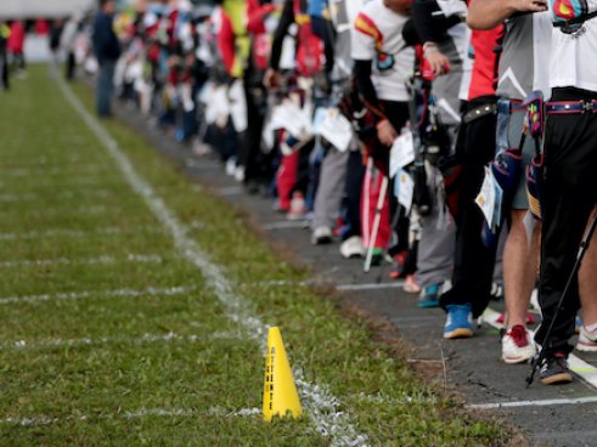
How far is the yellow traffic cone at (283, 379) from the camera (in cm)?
1245.3
